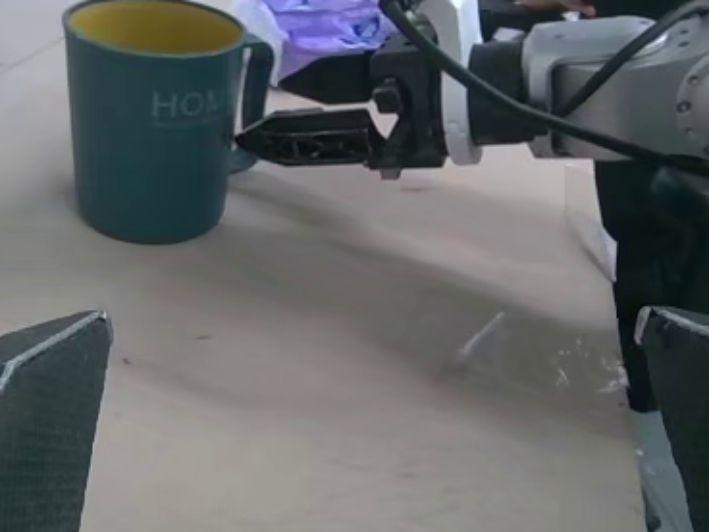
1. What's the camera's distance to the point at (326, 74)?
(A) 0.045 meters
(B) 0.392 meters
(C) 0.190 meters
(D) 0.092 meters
(B) 0.392 meters
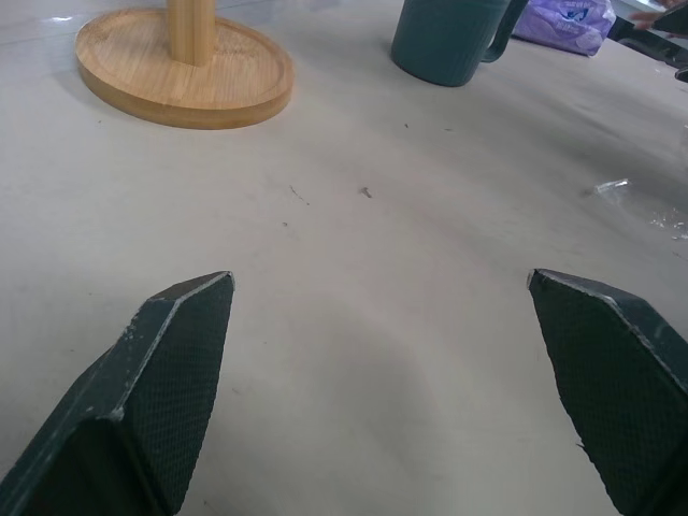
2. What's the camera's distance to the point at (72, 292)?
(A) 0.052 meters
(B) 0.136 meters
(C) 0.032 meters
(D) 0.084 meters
(B) 0.136 meters
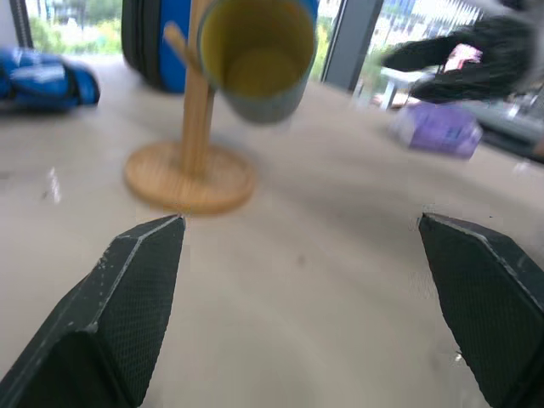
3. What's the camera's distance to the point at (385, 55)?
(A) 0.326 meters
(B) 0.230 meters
(A) 0.326 meters
